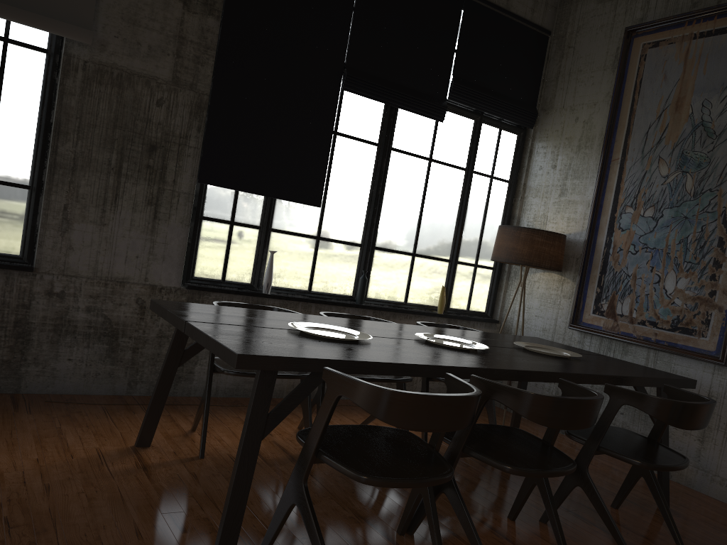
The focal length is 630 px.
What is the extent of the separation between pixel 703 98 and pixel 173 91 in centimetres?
463

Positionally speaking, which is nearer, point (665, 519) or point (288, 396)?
point (288, 396)

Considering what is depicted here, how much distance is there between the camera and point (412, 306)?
6.91m

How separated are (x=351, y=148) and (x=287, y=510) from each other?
161 inches

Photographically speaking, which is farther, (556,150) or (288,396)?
(556,150)

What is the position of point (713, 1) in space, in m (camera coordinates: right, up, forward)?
(3.18, 2.65, 5.72)

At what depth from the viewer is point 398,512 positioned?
12.6 feet

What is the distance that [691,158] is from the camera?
223 inches

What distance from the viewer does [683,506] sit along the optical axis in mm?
4903

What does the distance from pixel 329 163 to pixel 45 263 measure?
268 centimetres

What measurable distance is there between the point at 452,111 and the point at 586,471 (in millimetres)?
4256

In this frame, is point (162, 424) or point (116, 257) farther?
point (116, 257)

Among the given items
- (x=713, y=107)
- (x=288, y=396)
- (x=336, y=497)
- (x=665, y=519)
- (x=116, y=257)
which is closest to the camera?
(x=288, y=396)

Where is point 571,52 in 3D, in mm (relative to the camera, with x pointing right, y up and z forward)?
(2334, 2696, 7047)

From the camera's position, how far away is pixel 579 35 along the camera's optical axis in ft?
22.9

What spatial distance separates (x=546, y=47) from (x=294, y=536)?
6264 millimetres

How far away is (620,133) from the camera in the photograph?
20.8 ft

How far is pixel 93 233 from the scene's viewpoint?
5.03 metres

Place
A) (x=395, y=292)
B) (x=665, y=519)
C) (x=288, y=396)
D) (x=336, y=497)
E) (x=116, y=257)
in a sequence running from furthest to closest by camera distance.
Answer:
(x=395, y=292)
(x=116, y=257)
(x=665, y=519)
(x=336, y=497)
(x=288, y=396)

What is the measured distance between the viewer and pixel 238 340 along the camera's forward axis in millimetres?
3119

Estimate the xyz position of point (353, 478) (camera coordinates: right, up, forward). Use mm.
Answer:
(-45, -817, 2766)

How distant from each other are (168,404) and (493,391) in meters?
3.12

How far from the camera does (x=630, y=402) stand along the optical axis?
149 inches
